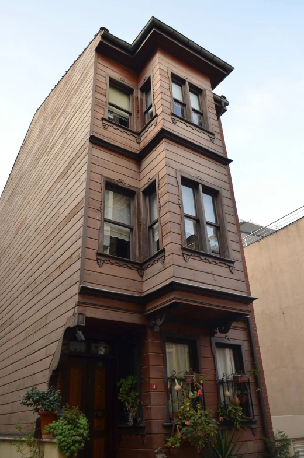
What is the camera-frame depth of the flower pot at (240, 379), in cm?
740.2
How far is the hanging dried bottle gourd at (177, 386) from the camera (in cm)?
648.8
